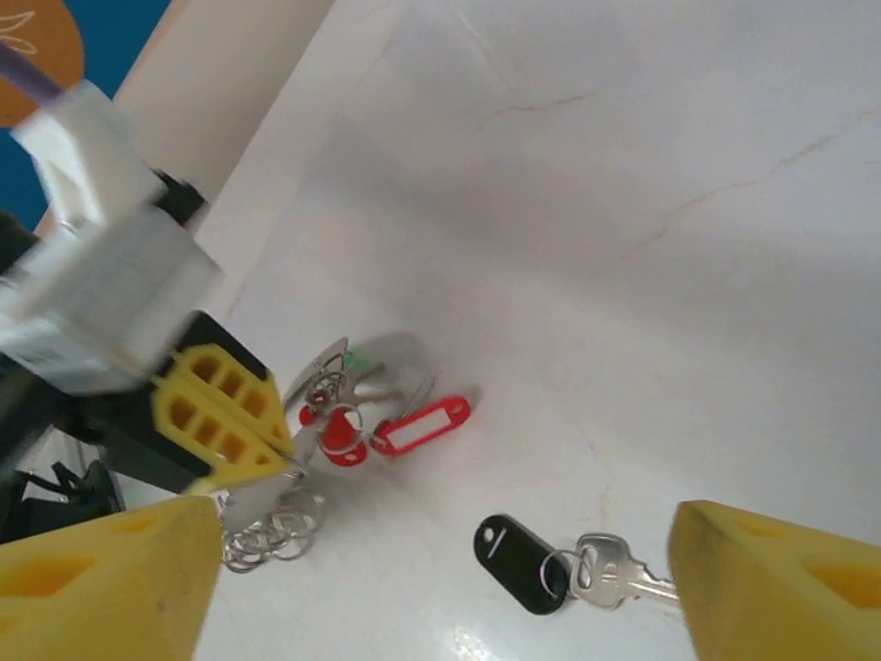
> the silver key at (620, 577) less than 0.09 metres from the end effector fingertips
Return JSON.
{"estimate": false}
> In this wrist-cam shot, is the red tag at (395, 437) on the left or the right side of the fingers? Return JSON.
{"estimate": "left"}
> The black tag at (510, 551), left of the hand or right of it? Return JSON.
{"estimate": "right"}
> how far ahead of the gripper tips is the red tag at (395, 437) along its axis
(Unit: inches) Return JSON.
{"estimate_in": 5.7}
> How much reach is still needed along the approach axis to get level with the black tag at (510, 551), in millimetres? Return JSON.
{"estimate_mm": 87}
